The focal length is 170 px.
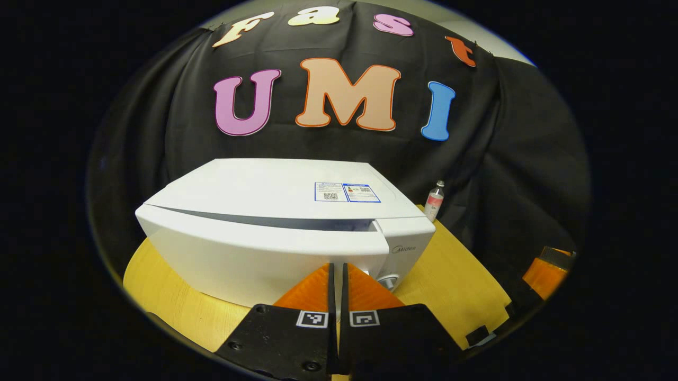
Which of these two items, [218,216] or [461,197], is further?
[461,197]

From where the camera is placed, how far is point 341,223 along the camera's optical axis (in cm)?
16.8

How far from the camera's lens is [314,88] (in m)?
0.446

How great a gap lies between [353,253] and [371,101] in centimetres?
54.3

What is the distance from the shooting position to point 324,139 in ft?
1.782

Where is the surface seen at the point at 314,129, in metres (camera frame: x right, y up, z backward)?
(-0.082, 0.244, -0.526)

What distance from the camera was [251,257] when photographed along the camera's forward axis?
12.2 centimetres

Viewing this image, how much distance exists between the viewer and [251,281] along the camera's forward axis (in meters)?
0.142

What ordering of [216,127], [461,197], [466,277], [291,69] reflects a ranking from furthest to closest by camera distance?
[461,197] → [216,127] → [291,69] → [466,277]

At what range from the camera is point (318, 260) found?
12.7 cm

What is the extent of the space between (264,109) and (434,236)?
2.514ft

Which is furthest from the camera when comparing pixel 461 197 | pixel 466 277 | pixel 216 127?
pixel 461 197

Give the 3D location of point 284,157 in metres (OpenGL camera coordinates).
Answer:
(-0.195, 0.150, -0.576)

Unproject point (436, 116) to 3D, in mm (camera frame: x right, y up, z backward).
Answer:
(372, 333, -501)

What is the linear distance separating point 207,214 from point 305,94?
1.678 ft

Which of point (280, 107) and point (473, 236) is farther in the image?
point (473, 236)

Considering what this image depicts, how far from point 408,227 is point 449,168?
0.607m

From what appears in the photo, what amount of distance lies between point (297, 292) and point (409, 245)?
130 millimetres

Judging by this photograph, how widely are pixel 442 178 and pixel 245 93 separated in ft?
2.871

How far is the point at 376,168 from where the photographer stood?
23.44 inches

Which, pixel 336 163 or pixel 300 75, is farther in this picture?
pixel 300 75

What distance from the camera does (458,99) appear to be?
45.7 centimetres

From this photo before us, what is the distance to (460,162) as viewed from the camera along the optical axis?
58.7 centimetres
